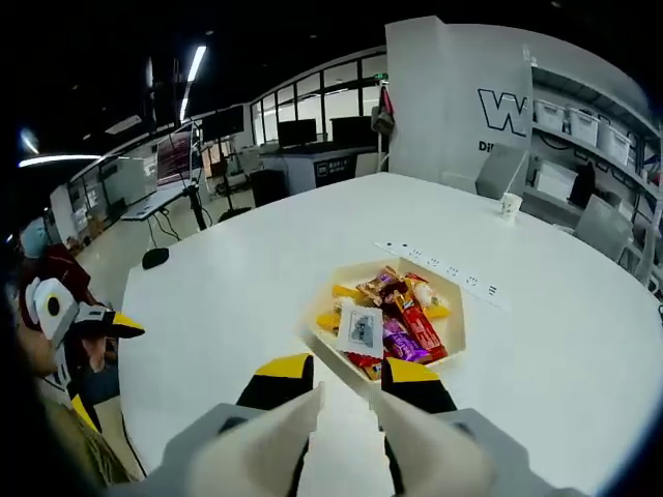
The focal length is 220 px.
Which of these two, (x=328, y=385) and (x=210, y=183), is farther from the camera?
(x=210, y=183)

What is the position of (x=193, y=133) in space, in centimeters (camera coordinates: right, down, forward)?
(-54.7, -46.1, 55.5)

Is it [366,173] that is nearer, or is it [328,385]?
[328,385]

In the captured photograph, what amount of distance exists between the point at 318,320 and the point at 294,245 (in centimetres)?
24.1

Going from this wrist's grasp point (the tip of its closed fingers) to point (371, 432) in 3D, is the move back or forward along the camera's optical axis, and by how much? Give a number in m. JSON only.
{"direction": "forward", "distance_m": 0.038}

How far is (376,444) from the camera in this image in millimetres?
153

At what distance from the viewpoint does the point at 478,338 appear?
9.67 inches

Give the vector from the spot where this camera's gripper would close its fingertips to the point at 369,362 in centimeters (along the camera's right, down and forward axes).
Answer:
(1.6, 5.4, 8.4)

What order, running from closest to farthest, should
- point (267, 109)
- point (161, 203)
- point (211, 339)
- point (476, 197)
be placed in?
1. point (211, 339)
2. point (161, 203)
3. point (476, 197)
4. point (267, 109)

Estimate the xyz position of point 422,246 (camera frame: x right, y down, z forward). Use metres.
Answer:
(0.167, -0.027, 0.444)

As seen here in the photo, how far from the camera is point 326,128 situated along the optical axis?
3799 mm

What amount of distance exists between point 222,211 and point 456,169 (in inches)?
128.70

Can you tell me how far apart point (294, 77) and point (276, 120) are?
136.2 cm

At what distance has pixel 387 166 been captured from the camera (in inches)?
102.05

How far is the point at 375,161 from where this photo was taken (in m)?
2.447

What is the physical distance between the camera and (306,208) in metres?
0.656

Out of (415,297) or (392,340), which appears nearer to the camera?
(392,340)

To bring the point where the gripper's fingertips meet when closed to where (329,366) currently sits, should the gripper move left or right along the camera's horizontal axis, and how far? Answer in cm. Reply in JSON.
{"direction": "left", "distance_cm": 2.7}

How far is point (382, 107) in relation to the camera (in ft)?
6.780

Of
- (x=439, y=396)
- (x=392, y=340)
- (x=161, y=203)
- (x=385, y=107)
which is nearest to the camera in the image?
(x=439, y=396)

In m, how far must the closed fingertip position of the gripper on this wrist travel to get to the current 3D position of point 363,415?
0.118

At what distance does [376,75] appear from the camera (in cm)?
256.6

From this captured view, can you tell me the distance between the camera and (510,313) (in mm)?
270

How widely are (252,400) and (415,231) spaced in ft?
1.646

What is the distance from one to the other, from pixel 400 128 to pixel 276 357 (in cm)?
272.3

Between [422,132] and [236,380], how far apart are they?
2.701 meters

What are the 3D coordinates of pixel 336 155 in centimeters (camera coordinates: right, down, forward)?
(-7.8, -109.1, 211.7)
